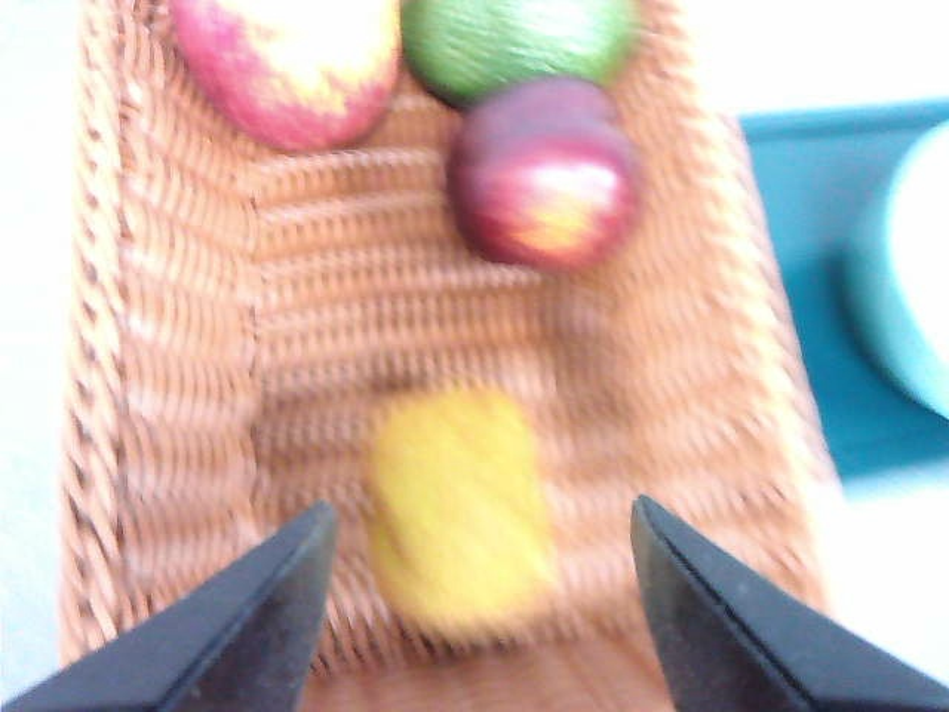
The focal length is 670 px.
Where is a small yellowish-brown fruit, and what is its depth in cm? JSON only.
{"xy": [457, 512], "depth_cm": 17.9}
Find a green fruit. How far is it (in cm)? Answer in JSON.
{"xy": [512, 37], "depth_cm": 22.2}
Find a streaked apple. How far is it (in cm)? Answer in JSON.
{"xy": [289, 67], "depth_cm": 20.4}
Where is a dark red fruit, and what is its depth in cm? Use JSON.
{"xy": [544, 172], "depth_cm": 20.3}
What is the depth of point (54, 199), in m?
0.251
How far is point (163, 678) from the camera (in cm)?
7.2
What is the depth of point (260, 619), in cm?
9.0
